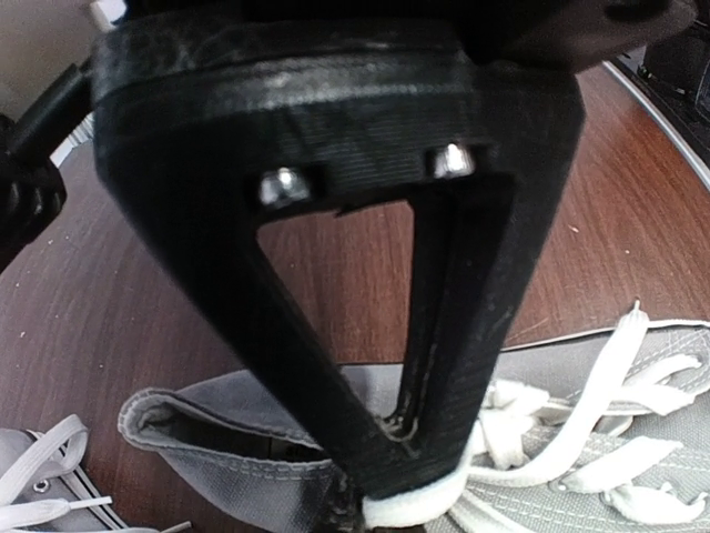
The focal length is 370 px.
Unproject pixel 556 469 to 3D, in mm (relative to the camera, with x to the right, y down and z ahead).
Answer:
(45, 45, 72)

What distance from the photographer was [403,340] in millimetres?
166

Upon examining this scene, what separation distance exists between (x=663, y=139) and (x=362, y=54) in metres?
0.29

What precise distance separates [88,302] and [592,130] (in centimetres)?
39.2

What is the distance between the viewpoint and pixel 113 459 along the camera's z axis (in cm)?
15.6

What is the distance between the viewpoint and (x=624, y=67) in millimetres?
255

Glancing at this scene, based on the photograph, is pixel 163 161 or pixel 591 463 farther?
pixel 591 463

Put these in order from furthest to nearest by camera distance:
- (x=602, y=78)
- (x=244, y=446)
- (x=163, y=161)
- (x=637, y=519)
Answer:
(x=602, y=78), (x=244, y=446), (x=637, y=519), (x=163, y=161)

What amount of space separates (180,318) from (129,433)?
125 mm

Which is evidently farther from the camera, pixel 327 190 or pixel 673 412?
pixel 673 412

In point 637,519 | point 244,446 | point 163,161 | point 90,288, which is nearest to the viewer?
point 163,161

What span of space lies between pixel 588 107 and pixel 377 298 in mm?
229

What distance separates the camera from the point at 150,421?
0.293 feet

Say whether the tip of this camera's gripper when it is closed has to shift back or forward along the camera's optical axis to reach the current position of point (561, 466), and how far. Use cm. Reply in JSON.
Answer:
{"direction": "back", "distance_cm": 2.1}

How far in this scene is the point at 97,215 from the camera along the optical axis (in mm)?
292

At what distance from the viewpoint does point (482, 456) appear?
0.08 meters

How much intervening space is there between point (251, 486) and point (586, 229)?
0.19 meters

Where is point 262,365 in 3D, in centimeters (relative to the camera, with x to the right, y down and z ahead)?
(-1.3, 1.1, 4.6)

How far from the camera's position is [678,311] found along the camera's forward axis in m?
0.14

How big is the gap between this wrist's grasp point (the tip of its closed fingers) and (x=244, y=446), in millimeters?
38

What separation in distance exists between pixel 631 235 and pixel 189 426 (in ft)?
0.72

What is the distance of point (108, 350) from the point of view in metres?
0.20

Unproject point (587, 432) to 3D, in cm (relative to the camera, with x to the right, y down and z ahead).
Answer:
(5.4, 3.7, 7.4)

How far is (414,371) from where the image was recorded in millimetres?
66

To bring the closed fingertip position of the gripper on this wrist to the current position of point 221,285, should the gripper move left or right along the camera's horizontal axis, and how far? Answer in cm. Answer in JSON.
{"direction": "left", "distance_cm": 1.7}

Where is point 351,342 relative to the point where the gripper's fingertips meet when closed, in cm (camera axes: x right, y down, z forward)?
(-0.7, -2.3, 7.7)

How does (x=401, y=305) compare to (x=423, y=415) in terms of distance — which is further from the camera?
(x=401, y=305)
